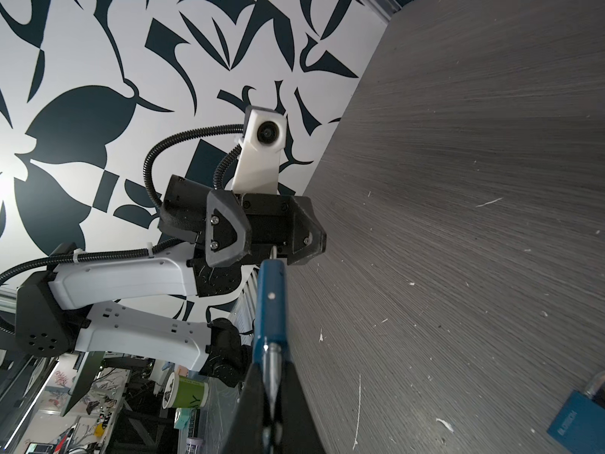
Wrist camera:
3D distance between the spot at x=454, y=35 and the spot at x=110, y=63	0.655 m
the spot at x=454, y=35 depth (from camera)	0.439 m
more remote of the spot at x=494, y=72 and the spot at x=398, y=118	The spot at x=398, y=118
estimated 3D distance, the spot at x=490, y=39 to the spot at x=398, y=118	0.140 m
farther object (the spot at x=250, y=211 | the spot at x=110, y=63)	The spot at x=110, y=63
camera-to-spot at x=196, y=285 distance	0.337 m
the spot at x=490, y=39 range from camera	0.381 m
